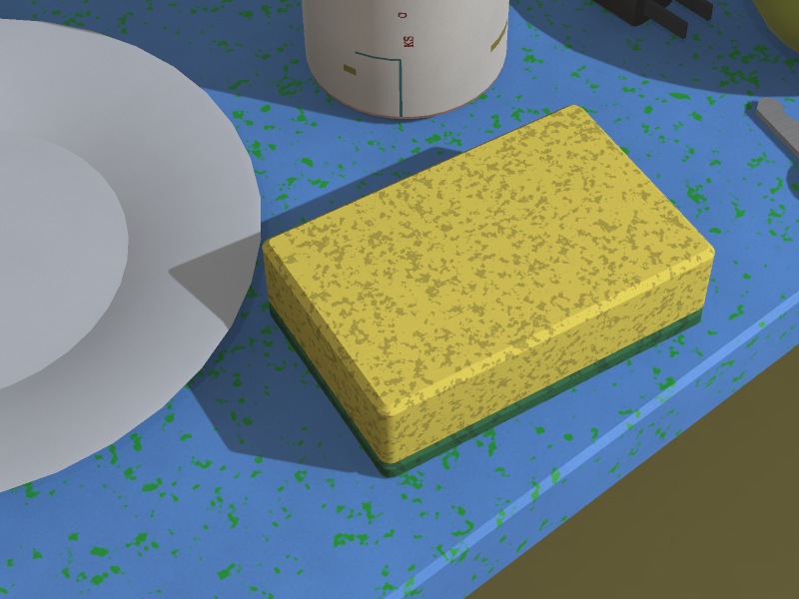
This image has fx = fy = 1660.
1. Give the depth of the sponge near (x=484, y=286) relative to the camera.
~17.6in
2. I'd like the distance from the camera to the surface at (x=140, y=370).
~18.0in
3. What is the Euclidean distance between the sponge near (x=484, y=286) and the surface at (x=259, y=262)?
~3.2in
